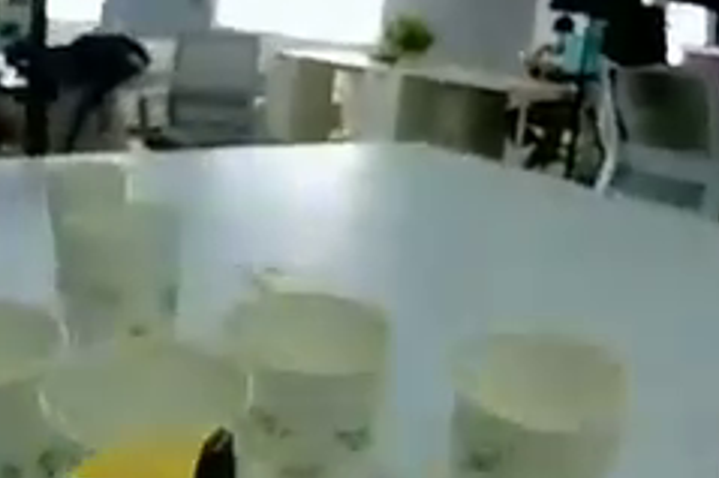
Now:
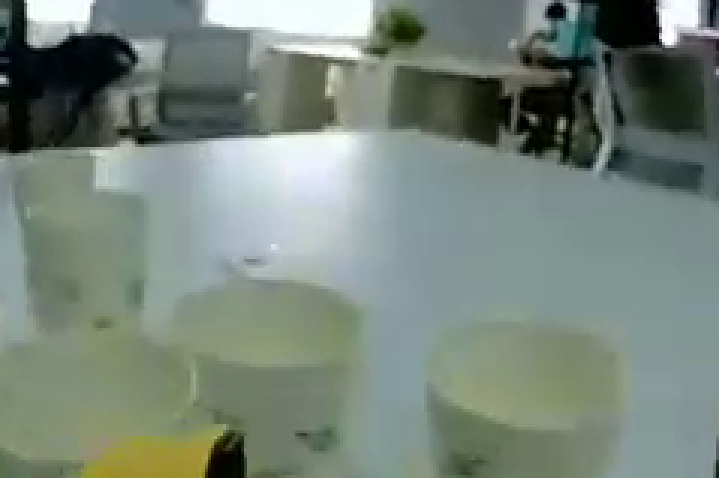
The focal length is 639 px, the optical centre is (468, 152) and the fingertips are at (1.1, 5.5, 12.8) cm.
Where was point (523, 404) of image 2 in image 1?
[532, 407]
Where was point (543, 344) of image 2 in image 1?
[545, 354]
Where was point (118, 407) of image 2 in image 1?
[171, 410]
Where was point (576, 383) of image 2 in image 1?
[578, 388]
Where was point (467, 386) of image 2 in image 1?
[491, 391]
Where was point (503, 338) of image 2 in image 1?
[509, 348]
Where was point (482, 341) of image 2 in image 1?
[492, 350]
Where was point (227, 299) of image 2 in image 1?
[270, 310]
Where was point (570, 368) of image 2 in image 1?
[572, 376]
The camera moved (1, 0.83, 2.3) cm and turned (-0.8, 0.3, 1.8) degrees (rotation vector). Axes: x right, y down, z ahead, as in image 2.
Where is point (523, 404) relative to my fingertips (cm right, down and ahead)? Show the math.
Same point in image 1: (532, 407)
Lens distortion: too large to triangulate
Estimated depth ≈ 20.2 cm
Right of the camera ≈ 1.9 cm
Down from the camera ≈ 8.5 cm
From the fingertips = (right, down, depth) − fingertips = (1.9, 8.5, 20.2) − (1.1, 5.5, 12.8) = (0.8, 3.0, 7.4) cm
Between the fingers? no
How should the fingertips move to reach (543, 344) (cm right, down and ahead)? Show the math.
Same point in image 1: (545, 354)
Lens distortion: too large to triangulate
Estimated depth ≈ 22.1 cm
Right of the camera ≈ 2.7 cm
Down from the camera ≈ 6.9 cm
From the fingertips = (right, down, depth) − fingertips = (2.7, 6.9, 22.1) − (1.1, 5.5, 12.8) = (1.6, 1.4, 9.3) cm
Between the fingers? no
